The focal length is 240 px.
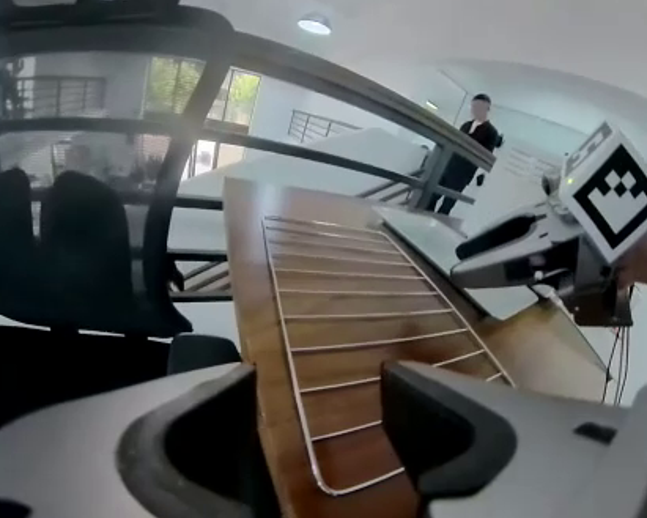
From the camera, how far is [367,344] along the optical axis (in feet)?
0.639

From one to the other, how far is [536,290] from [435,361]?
38.8cm

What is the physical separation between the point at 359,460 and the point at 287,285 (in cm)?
15.6

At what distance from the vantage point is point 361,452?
0.121 metres

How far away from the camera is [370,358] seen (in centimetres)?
18.4

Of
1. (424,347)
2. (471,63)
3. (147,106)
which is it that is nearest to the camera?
(424,347)

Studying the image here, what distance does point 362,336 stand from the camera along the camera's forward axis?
0.658 feet

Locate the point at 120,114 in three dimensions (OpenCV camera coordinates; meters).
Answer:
(-0.310, -0.219, 0.257)

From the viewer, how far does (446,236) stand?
0.495 metres

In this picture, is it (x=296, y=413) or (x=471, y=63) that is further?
(x=471, y=63)

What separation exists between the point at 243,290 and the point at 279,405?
106 mm

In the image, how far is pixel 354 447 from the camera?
12.3 cm

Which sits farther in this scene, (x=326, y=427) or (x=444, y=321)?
(x=444, y=321)

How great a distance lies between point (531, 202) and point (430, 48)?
3.206 metres

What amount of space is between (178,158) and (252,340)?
0.316m

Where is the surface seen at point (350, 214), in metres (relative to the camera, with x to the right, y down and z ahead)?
(0.049, -0.081, 0.428)

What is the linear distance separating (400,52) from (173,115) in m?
3.783

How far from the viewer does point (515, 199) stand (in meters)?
0.414

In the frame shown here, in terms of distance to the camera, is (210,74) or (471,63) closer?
(210,74)

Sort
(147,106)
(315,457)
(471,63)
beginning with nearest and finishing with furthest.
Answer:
(315,457) → (147,106) → (471,63)

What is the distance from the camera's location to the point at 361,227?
39.2 centimetres

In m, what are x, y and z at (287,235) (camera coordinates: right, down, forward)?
(-0.047, -0.031, 0.307)

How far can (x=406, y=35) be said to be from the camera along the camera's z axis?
7.958 feet
